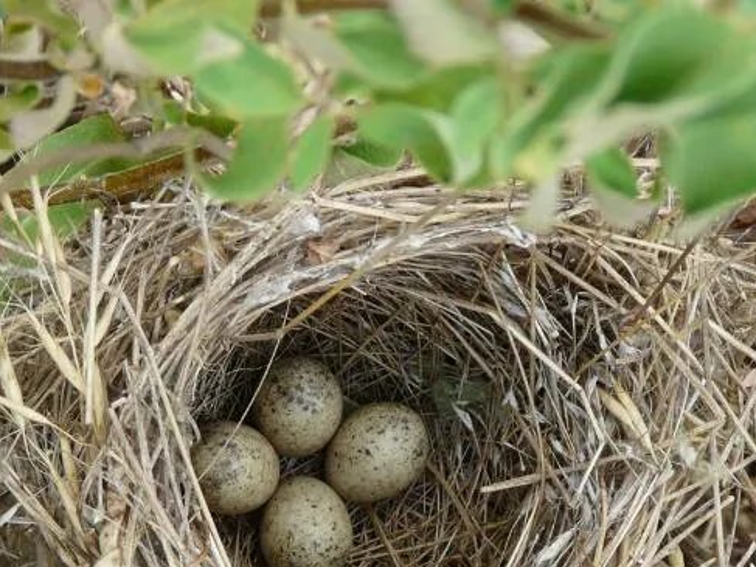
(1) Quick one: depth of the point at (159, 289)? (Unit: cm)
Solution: 34.4
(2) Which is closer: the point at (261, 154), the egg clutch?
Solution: point at (261, 154)
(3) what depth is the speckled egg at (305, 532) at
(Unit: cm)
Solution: 39.5
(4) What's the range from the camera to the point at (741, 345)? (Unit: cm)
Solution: 35.0
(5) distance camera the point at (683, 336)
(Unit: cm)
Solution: 35.0
